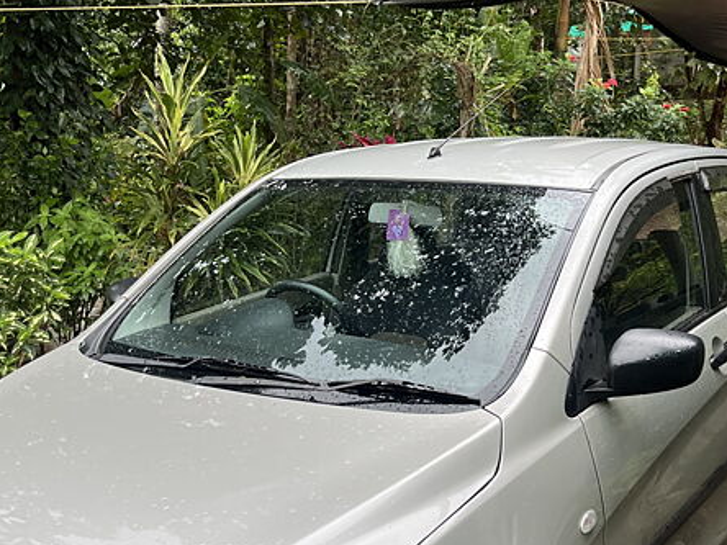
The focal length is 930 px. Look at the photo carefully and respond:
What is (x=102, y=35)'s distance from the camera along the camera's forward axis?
6.98 metres

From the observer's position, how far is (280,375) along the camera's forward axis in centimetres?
252

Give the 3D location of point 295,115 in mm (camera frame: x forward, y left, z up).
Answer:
(8474, 618, 1428)

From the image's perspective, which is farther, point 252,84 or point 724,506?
point 252,84

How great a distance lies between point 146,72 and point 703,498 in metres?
5.68

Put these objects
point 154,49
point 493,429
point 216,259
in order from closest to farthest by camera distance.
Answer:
1. point 493,429
2. point 216,259
3. point 154,49

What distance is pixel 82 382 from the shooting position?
2637 mm

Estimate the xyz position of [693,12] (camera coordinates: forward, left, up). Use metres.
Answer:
(6.34, -2.24, 1.77)

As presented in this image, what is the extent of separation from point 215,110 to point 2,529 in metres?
5.55

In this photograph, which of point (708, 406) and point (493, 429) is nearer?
point (493, 429)

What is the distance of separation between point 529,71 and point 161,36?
165 inches

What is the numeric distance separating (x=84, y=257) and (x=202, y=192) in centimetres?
83

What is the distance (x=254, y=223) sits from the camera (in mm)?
3277

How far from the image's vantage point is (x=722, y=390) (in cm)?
299

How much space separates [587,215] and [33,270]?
10.6 feet

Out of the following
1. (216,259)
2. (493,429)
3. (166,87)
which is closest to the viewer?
(493,429)

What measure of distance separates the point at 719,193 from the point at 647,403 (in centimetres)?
127

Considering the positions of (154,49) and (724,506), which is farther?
(154,49)

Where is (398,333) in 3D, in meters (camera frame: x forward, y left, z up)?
(2.60, -0.10, -0.17)

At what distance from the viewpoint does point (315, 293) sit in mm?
2947

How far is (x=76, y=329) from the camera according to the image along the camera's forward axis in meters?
5.53

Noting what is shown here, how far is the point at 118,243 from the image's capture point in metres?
5.41

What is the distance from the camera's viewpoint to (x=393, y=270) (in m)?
2.84
